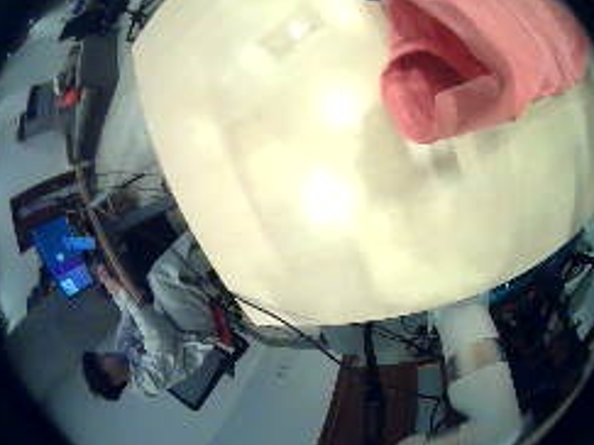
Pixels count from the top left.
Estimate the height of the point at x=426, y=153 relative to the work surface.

0 millimetres

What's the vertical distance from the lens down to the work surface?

211 millimetres

